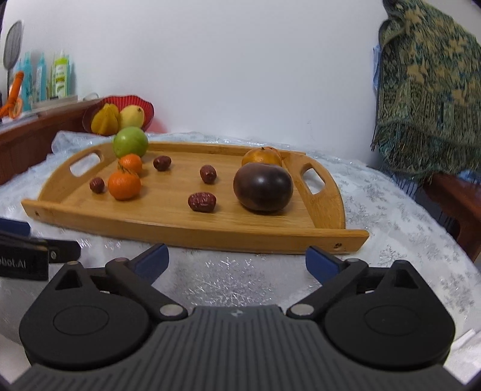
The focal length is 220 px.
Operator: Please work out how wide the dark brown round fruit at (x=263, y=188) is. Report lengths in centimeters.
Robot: 6.2 cm
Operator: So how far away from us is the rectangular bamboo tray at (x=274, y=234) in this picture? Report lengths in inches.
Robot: 7.0 in
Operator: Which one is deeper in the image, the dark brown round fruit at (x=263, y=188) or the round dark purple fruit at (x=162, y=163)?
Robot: the round dark purple fruit
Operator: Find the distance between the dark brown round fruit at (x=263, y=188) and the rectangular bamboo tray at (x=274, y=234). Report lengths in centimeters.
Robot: 5.5 cm
